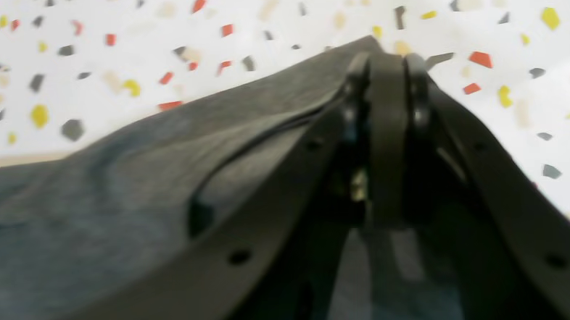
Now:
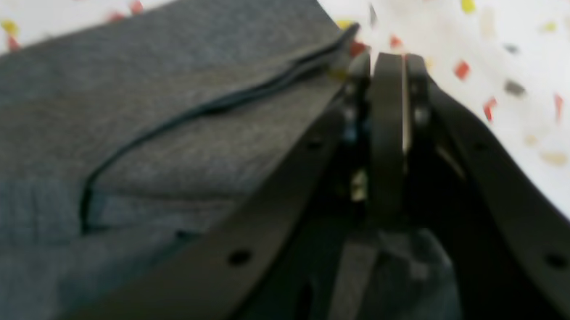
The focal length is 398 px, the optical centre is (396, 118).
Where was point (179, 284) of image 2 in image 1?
on the gripper
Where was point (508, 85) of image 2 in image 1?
[546, 169]
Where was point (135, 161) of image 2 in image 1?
hidden
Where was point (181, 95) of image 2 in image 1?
hidden
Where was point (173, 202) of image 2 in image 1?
hidden
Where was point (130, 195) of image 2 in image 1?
hidden
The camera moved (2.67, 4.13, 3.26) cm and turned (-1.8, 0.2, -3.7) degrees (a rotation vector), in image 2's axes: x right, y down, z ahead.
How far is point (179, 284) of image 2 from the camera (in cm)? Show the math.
Same point in image 1: it moves with the camera, so can't triangulate
Estimated depth ≈ 5.2 cm
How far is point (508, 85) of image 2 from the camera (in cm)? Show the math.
Same point in image 1: (546, 169)
Lens distortion: small
Without the rotation = (546, 169) rotated by (1.8, -0.2, 3.7) degrees = (541, 166)
Disparity in y = 166 - 85 = 81 px
Pixels from centre = 166 - 118 = 48 px
Depth = (focal length * move down - pixels from centre * move ahead) / disparity = (398 * 4.13 - 48 * 3.26) / 81 = (1643.74 - 156.48) / 81 = 1487.26 / 81 = 18.4 cm
